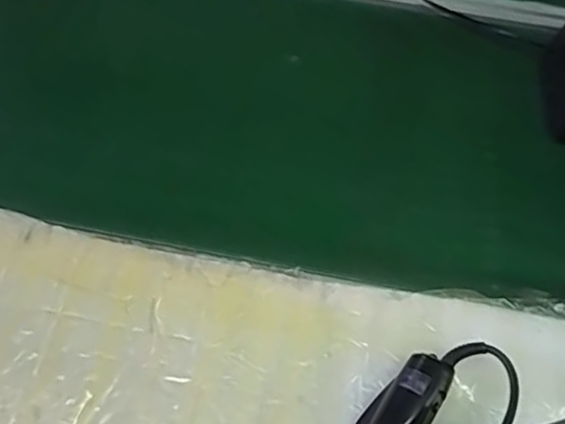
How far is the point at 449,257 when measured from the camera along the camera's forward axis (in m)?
0.595

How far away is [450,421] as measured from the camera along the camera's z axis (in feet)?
1.646

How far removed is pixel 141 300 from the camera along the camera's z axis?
0.522 metres

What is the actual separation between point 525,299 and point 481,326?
0.181ft

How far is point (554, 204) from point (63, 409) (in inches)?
20.59

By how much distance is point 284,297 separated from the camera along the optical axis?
1.760 ft

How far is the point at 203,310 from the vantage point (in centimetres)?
52.1

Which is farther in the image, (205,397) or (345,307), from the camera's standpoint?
(345,307)

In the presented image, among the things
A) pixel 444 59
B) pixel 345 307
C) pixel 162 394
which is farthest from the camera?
pixel 444 59

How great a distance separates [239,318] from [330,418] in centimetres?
11.2

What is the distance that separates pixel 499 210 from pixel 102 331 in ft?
1.359

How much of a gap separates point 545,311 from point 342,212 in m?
0.208

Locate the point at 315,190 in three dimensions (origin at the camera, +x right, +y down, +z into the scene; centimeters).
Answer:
(3.3, -2.2, 60.9)

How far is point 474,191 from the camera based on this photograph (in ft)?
2.098

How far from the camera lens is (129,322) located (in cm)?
51.4

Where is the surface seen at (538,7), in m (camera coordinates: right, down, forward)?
(0.334, -0.268, 0.797)

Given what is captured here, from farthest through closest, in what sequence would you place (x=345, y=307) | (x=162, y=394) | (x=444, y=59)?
(x=444, y=59), (x=345, y=307), (x=162, y=394)

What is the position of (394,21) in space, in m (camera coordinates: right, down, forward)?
(0.133, -0.230, 0.724)

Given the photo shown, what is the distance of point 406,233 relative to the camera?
605 mm

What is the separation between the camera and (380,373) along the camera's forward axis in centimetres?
51.2

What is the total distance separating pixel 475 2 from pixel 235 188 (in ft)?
1.442

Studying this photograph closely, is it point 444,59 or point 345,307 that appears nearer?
point 345,307
